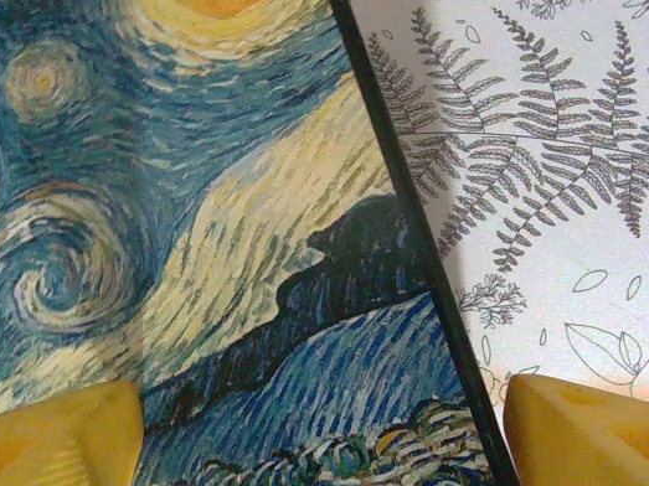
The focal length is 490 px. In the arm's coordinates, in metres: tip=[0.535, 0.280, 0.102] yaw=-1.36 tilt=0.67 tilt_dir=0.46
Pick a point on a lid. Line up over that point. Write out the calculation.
Lid: pixel (163, 231)
Spot straight below the gripper: (321, 402)
Gap right in the image: about -0.030 m
Gap up in the image: about 0.033 m
Image right, in the arm's axes = (cos(yaw), sin(yaw)) = (cos(-1.36), sin(-1.36)) = (0.209, -0.978)
Image up, in the arm's axes = (-sin(yaw), cos(yaw)) = (0.978, 0.209)
Move = gap right * image right + gap up * image up = -0.030 * (0.209, -0.978) + 0.033 * (0.978, 0.209) = (0.026, 0.036) m
Target = tip + move = (0.535, 0.280) + (0.026, 0.036) = (0.561, 0.316) m
Length of the move = sqrt(0.026^2 + 0.036^2) = 0.044 m
Lined up already (within 0.02 m)? 0.044 >= 0.02, so no
